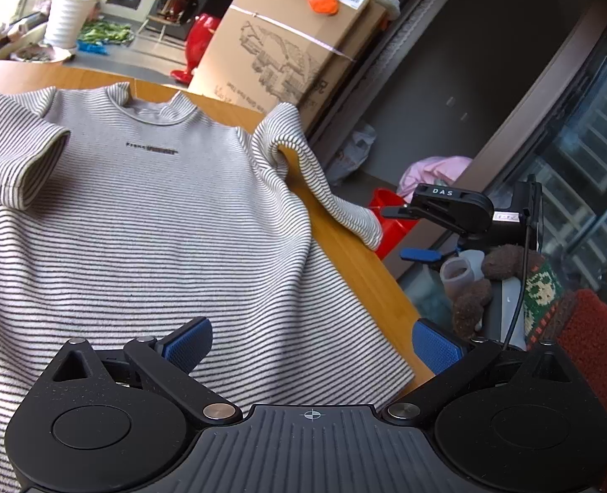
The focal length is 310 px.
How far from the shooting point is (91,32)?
1.740 m

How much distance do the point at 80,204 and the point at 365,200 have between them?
1.933m

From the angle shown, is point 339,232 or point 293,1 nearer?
point 339,232

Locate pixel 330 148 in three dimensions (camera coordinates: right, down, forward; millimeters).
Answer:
(139, -508, 1566)

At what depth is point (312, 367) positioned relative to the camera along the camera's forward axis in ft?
0.683

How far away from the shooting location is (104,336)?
0.140 metres

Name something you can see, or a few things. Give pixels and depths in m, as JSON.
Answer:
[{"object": "wooden table", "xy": [352, 256], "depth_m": 0.365}, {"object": "striped t-shirt", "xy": [142, 228], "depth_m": 0.211}]

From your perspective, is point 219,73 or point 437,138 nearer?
point 219,73

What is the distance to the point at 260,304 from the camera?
22.2 cm

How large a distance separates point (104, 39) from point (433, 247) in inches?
110.93

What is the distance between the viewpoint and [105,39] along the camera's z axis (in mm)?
1785

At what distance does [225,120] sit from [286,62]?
0.483m

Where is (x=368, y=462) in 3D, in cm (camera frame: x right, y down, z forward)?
(1.1, 3.8, 4.5)

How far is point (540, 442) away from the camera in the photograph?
1.55 inches

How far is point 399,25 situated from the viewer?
113.4 centimetres

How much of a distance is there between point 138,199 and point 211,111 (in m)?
0.297

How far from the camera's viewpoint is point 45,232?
0.501 ft

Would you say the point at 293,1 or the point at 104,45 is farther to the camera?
the point at 104,45
